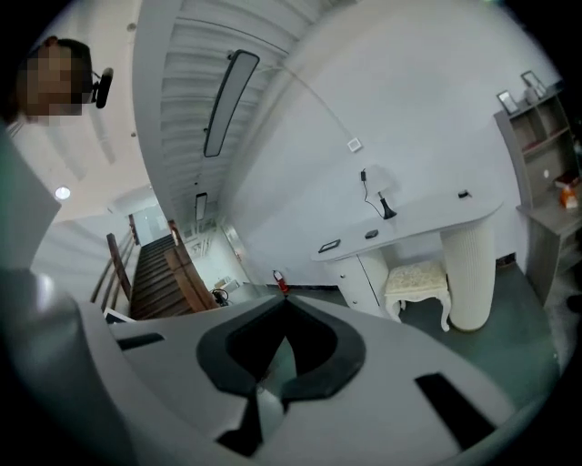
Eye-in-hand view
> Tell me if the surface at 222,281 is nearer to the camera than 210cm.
Nope.
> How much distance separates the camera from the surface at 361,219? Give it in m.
1.151m.
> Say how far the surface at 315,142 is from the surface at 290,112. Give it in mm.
456mm.
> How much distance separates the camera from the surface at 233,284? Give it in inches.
176.4in.
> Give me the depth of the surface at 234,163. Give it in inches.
88.3in.
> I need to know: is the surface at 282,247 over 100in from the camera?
Nope.
